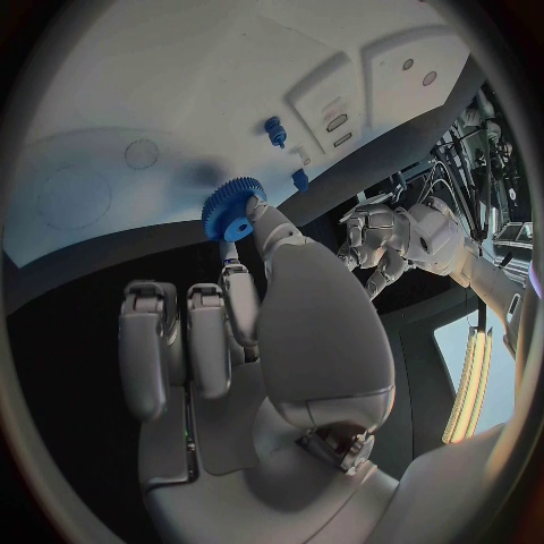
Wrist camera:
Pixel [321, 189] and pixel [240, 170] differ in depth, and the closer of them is pixel [240, 170].
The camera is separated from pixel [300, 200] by 333 millimeters.
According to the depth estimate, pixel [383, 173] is 373 millimeters from the camera.
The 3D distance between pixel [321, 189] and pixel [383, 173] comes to 278 millimeters.
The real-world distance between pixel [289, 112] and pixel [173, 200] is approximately 123 millimeters.
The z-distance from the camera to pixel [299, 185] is 195 millimeters.
